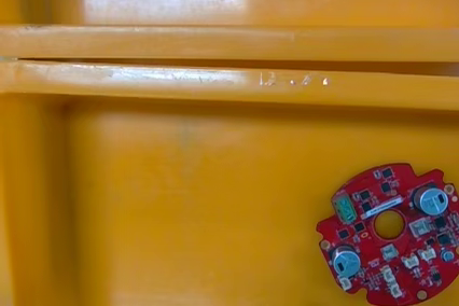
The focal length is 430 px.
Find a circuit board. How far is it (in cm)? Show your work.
Location: (425, 256)
Edges: (366, 170), (424, 299)
Apparent size = sqrt((424 - 366)^2 + (299 - 170)^2) = 141 px
True size ≈ 9.0 cm
Depth = focal length * true size / apparent size = 430 * 9.0 / 141 = 27.4 cm
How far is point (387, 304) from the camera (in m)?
0.272
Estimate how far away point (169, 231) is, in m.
0.283
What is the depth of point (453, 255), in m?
0.259
